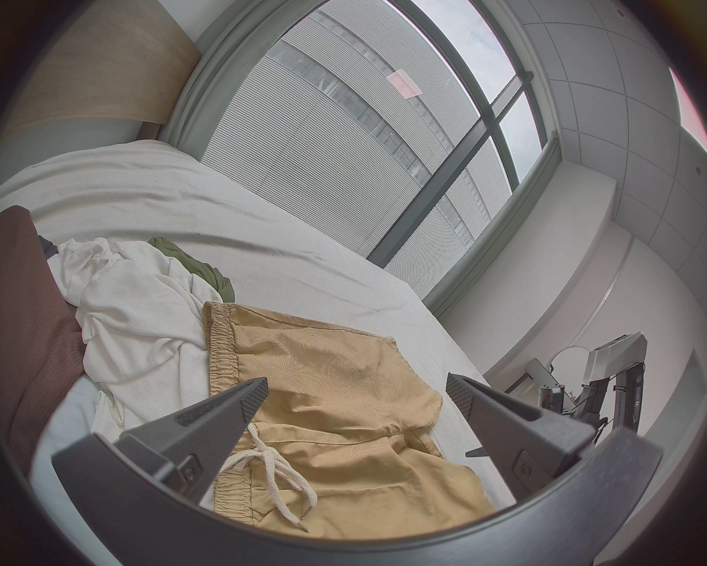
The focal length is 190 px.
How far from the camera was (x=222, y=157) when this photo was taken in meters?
0.78

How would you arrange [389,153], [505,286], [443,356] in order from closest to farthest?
1. [443,356]
2. [389,153]
3. [505,286]

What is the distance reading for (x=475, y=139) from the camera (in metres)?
1.10

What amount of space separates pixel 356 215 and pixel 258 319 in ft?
3.84

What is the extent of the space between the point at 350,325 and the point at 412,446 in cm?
29.3

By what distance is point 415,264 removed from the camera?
1.60m

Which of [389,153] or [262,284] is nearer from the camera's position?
[262,284]

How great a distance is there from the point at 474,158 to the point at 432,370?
163.4 centimetres

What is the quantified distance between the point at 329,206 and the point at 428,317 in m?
0.95

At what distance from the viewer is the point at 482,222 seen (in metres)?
1.62

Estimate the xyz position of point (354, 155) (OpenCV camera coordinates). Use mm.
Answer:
(15, -787, 1051)

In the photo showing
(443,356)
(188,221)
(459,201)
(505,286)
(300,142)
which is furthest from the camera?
(505,286)

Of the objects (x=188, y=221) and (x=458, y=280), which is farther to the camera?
(x=458, y=280)

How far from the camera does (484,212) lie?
156.5 cm

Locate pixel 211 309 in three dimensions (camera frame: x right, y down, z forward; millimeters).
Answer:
(-159, 31, 184)

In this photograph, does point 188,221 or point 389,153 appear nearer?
point 188,221

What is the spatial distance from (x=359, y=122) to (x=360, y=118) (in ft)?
0.07

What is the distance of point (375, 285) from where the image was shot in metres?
0.90

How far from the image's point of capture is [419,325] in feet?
2.78

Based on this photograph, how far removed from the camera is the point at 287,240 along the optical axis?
632 millimetres

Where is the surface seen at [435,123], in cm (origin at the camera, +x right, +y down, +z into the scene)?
(60.1, -114.2, 105.8)

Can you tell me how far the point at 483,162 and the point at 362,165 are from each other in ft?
3.66

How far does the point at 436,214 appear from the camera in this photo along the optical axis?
1.40m
